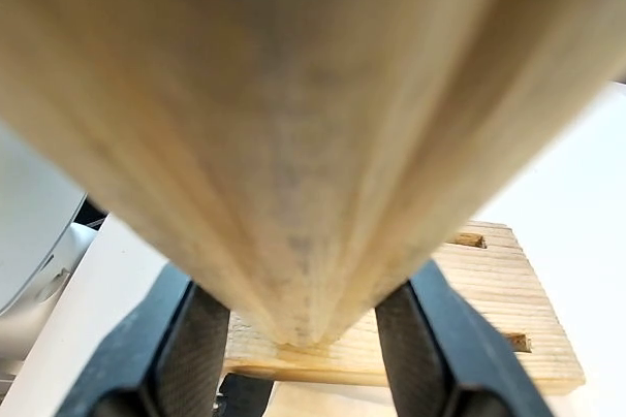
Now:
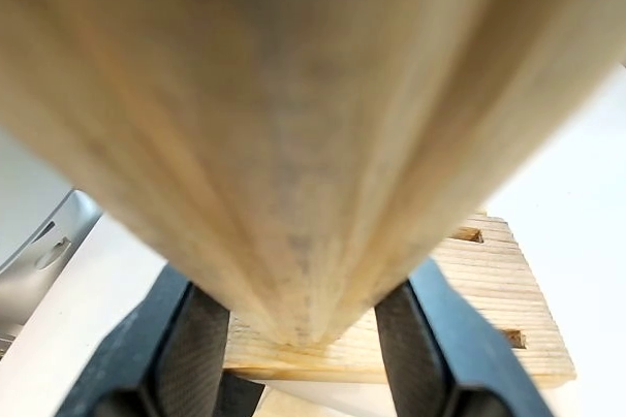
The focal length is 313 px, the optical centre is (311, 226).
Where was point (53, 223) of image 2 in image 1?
[52, 256]
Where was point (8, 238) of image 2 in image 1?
[13, 273]
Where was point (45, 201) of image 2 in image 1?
[45, 234]
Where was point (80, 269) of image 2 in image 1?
[81, 298]
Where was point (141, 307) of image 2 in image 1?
on the gripper
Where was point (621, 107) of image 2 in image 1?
hidden
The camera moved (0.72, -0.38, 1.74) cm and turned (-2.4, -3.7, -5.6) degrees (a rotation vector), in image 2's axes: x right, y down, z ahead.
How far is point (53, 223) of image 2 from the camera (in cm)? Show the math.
In image 1: (52, 256)
Lens distortion: small
With the camera's turn undone = (52, 256) rotated by (2.4, 3.7, 5.6) degrees = (84, 219)
Shift in x = 84 − 53 = 31 px
Pixels from centre = 84 − 311 = -227 px
Depth = (focal length × move right − pixels from centre × move ahead) ÷ shift = (313 × 0.72 − (-227) × 1.74) ÷ 31 = (225.36 − (-394.98)) ÷ 31 = 620.34 ÷ 31 = 20.0 cm
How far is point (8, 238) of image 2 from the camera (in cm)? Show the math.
In image 1: (13, 273)
Lens distortion: small
With the camera's turn undone = (13, 273) rotated by (2.4, 3.7, 5.6) degrees = (48, 231)
Shift in x = 48 − 8 = 40 px
Pixels from centre = 48 − 311 = -263 px
Depth = (focal length × move right − pixels from centre × move ahead) ÷ shift = (313 × 0.72 − (-263) × 1.74) ÷ 40 = (225.36 − (-457.62)) ÷ 40 = 682.98 ÷ 40 = 17.1 cm
